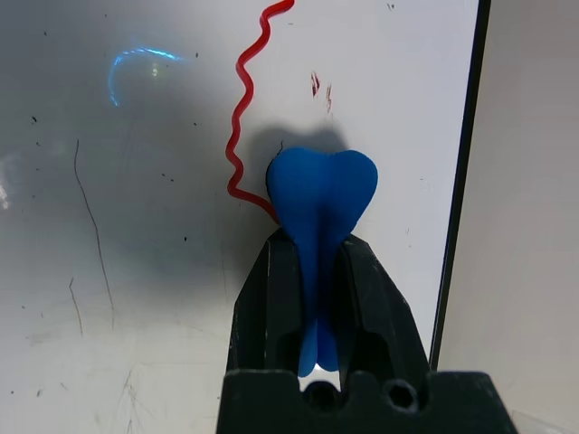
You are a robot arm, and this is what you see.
distance camera to the blue eraser at pixel (323,193) (metres):
0.108
farther item, the surface at (270,370) vs the surface at (35,30):
surface at (35,30)
the red squiggle at pixel (237,119) z-depth (metres):
0.114
